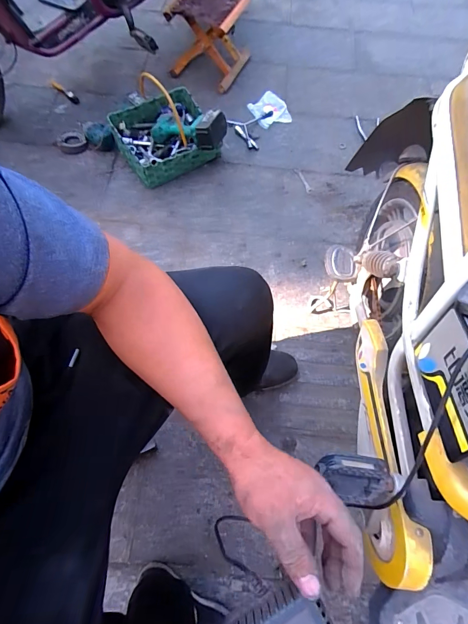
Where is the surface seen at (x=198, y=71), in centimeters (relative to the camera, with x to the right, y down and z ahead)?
(-14.6, -98.8, 141.3)

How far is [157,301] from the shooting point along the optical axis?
37.7 cm

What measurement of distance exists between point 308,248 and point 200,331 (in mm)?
813

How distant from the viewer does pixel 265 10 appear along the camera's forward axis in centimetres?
169.3

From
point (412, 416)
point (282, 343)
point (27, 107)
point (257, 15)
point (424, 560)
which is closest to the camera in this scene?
point (424, 560)

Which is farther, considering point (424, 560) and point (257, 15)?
point (257, 15)

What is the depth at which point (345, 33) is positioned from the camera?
162.9cm

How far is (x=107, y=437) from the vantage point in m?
0.405

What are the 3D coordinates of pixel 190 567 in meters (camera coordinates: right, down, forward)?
(-0.098, 0.582, 0.785)

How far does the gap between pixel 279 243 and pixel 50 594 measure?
0.984 meters

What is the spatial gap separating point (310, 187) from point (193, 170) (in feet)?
1.379

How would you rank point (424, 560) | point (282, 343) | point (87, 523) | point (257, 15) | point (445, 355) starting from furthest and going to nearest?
point (257, 15) → point (282, 343) → point (424, 560) → point (445, 355) → point (87, 523)

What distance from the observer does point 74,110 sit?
1.364 metres

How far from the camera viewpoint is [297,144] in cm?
130.7

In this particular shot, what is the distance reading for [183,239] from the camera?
1.104 m

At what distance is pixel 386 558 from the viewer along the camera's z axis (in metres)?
0.525

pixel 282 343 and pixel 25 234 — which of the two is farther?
pixel 282 343

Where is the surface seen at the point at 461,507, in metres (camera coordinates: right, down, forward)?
(0.270, 0.232, 0.408)

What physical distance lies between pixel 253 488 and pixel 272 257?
2.820ft

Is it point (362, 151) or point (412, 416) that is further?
point (362, 151)

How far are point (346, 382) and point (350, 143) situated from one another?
0.914 meters

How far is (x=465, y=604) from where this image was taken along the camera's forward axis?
1.773ft

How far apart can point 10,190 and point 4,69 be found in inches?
64.65
